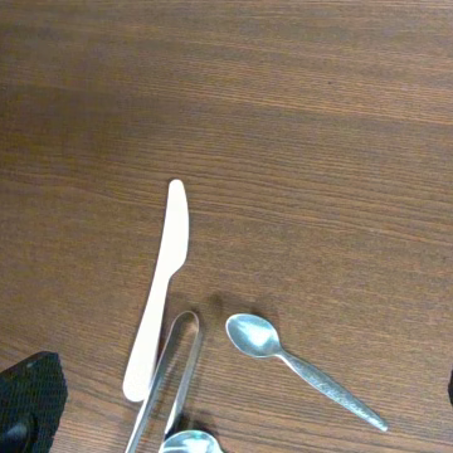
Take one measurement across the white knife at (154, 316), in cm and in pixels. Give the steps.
Real span: about 17.0 cm
Edge pixels: (135, 400), (184, 190)
Apparent span = sqrt((184 - 135)^2 + (400 - 190)^2) = 216 px
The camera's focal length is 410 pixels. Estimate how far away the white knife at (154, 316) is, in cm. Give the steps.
Distance = focal length * real span / apparent span = 410 * 17.0 / 216 = 32.3 cm
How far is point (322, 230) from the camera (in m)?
0.329
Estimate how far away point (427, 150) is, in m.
0.337
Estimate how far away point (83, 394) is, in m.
0.315
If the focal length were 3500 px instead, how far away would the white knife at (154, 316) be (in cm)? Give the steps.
Distance = focal length * real span / apparent span = 3500 * 17.0 / 216 = 275.5 cm
